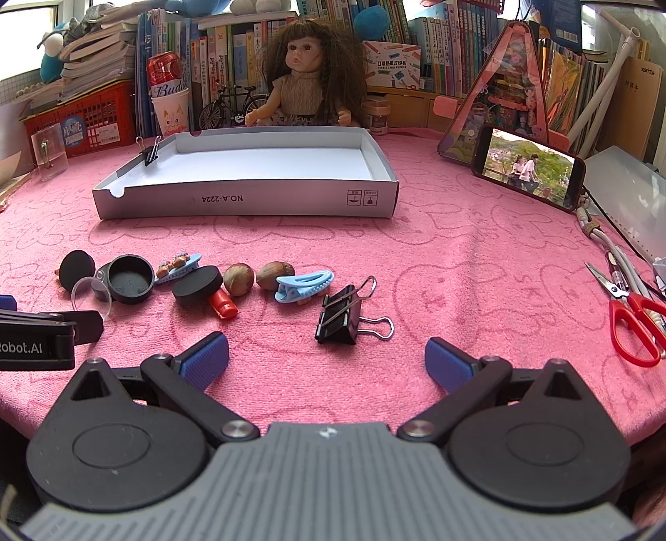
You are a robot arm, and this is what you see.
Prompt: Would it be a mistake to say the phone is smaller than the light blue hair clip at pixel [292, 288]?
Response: yes

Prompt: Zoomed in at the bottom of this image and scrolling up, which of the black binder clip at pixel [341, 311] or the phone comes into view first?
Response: the black binder clip

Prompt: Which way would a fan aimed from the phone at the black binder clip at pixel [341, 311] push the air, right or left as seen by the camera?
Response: left

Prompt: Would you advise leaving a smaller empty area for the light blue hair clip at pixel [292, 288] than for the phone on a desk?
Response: yes

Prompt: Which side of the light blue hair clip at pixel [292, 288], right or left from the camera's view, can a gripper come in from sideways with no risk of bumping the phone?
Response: left

